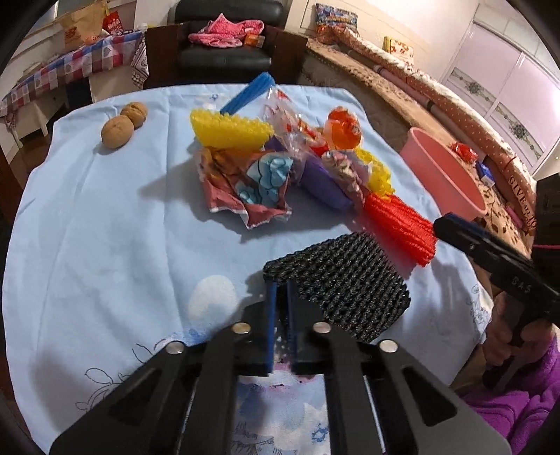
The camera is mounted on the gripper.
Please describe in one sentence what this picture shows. The picture shows a table with a pale blue cloth, on which a dark speckled cloth and a pile of colourful crumpled items lie near a black gripper, with a red bowl and cushioned seating beyond.
Is the pale blue tablecloth at <105, 217> at less than 7 centimetres from the camera? Write 1 for yes and 0 for no. 0
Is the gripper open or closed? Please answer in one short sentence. The gripper is closed.
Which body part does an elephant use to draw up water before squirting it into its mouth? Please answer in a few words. Its trunk.
Where along the depth axis is the point at <245, 186>, counting from the camera? 16 centimetres.
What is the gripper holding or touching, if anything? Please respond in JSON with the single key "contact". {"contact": "dark speckled cloth"}
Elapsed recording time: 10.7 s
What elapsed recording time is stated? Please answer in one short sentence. The stated elapsed recording time is 10.7 s.
